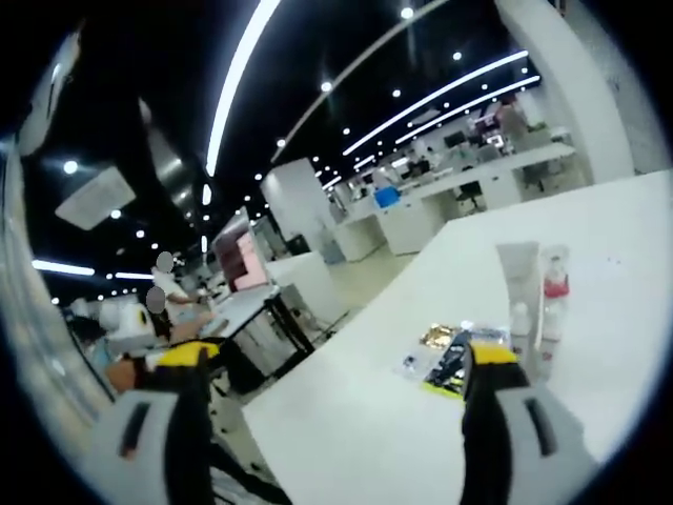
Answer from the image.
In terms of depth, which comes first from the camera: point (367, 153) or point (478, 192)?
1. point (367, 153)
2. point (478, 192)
2.
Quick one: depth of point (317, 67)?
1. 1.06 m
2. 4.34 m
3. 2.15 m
3.
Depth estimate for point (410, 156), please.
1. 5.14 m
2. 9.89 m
1.
